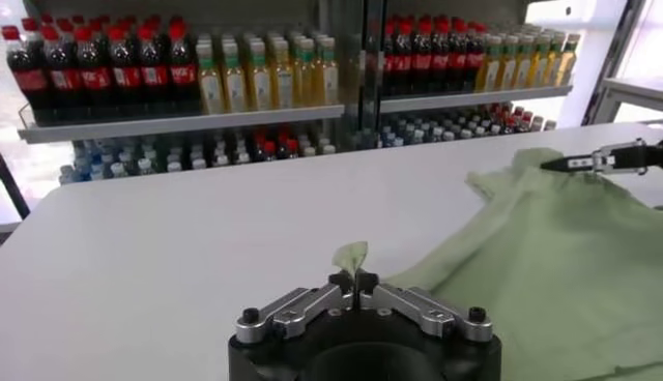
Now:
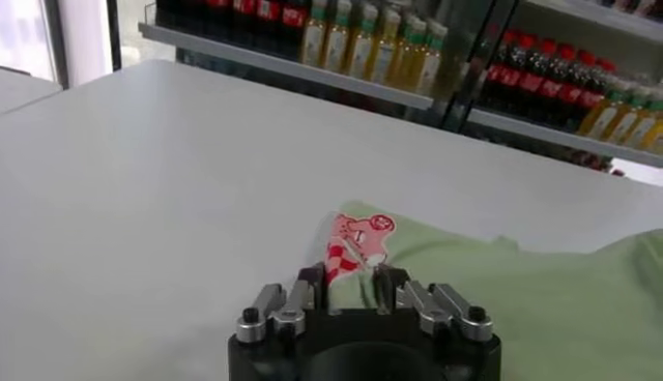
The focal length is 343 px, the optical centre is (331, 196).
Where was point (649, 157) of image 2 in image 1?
[537, 92]
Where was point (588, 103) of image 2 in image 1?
[475, 63]
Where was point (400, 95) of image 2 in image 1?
[312, 112]
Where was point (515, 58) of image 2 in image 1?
[402, 45]
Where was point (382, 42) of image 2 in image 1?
[279, 70]
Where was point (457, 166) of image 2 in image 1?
[387, 186]
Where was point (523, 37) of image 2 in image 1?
[402, 22]
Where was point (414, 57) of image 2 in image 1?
[313, 73]
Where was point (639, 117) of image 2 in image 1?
[517, 61]
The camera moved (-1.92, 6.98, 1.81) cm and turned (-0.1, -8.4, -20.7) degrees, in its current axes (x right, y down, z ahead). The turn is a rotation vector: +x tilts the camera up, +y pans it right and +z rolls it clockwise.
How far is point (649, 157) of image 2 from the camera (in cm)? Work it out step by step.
In image 1: (537, 92)
Lens distortion: small
With the camera's turn undone = (537, 92) rotated by (0.1, 8.4, 20.7) degrees = (640, 178)
Shift in y = 178 - 157 = 21 px
Pixels from centre = 178 - 196 = -18 px
Depth = (focal length · move down - pixels from centre · move ahead) / shift = (343 · 6.98 - (-18) · 1.81) / 21 = (2394.14 - (-32.58)) / 21 = 2426.72 / 21 = 115.6 cm
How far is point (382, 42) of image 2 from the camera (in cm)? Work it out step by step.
In image 1: (279, 70)
Lens distortion: small
With the camera's turn undone = (279, 70) rotated by (0.1, 8.4, 20.7) degrees = (376, 68)
Shift in y = 68 - 42 = 26 px
Pixels from centre = 68 - 196 = -128 px
Depth = (focal length · move down - pixels from centre · move ahead) / shift = (343 · 6.98 - (-128) · 1.81) / 26 = (2394.14 - (-231.68)) / 26 = 2625.82 / 26 = 101.0 cm
